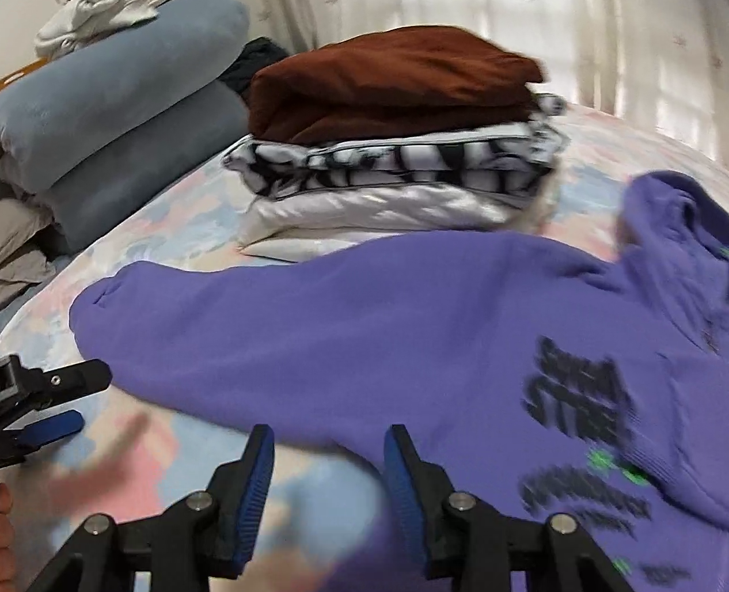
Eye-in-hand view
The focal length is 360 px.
How much distance separates the camera from pixel (578, 370)? 200 millimeters
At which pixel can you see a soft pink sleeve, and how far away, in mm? No soft pink sleeve visible
Where in the image can you see a purple hoodie? (386, 326)
Point to the bedspread. (167, 452)
